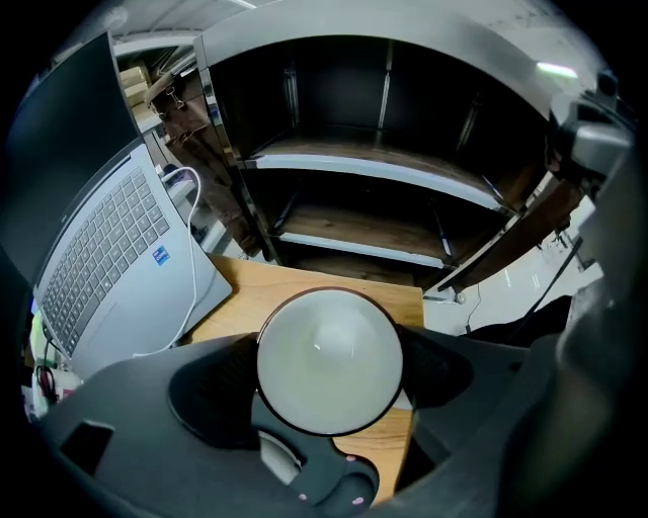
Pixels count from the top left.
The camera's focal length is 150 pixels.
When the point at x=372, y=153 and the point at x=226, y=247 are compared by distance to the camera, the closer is the point at x=372, y=153.
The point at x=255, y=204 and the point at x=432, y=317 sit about 39.2 inches from each other.
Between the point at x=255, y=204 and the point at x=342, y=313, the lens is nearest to the point at x=342, y=313.
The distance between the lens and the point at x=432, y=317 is 27.5 inches.
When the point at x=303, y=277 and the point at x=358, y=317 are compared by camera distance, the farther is the point at x=303, y=277.
